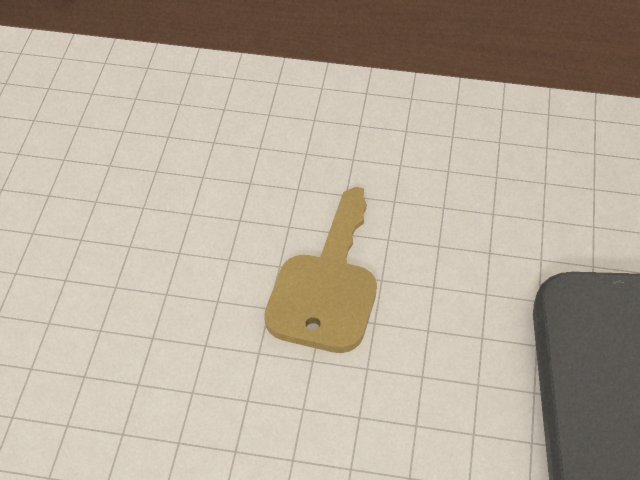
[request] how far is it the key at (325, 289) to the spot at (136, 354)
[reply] 5.2 cm
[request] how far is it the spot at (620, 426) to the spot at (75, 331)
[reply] 13.9 cm
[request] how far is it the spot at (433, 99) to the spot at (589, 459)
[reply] 12.9 cm
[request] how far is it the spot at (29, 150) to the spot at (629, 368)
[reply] 18.2 cm
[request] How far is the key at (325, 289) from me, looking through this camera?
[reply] 28.4 cm
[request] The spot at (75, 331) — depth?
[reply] 28.0 cm
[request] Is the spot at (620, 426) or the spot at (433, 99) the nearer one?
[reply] the spot at (620, 426)
